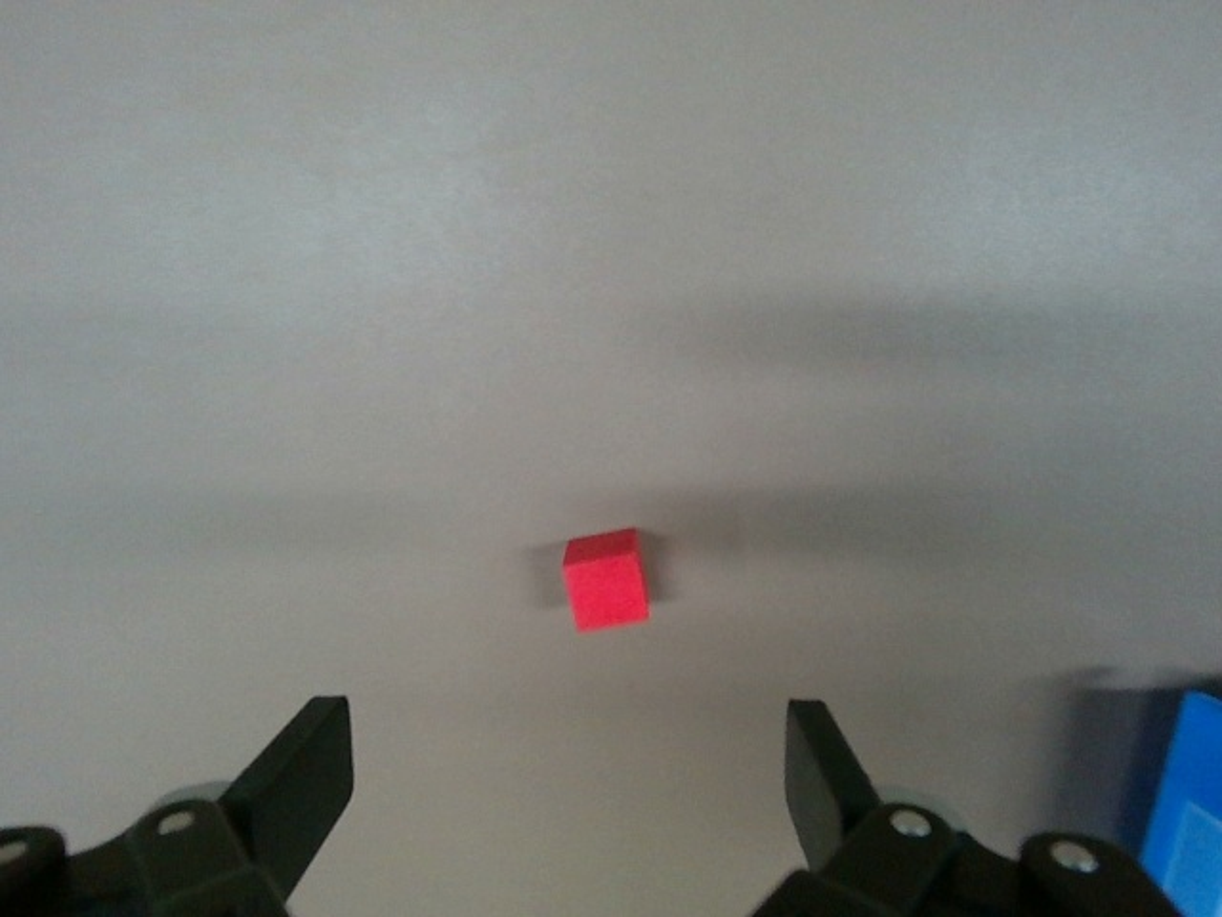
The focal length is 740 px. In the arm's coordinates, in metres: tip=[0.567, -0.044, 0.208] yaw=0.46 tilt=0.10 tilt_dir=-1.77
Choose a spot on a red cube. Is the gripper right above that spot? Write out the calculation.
Red cube: at (604, 574)
Going straight down, the gripper lands at: (617, 542)
Offset right in the image ≈ -0.006 m
Offset up in the image ≈ -0.012 m
Image right, in the arm's axes = (cos(yaw), sin(yaw)) = (cos(0.46), sin(0.46)) = (0.896, 0.444)
Image up, in the arm's axes = (-sin(yaw), cos(yaw)) = (-0.444, 0.896)
Move = offset right * image right + offset up * image up = -0.006 * (0.896, 0.444) + (-0.012) * (-0.444, 0.896) = (0.000, -0.013) m
Target = tip + move = (0.567, -0.044) + (0.000, -0.013) = (0.567, -0.057) m
Distance to move = sqrt(0.000^2 + (-0.013)^2) = 0.013 m
Lined up (within 0.02 m)? 0.013 < 0.02, so yes
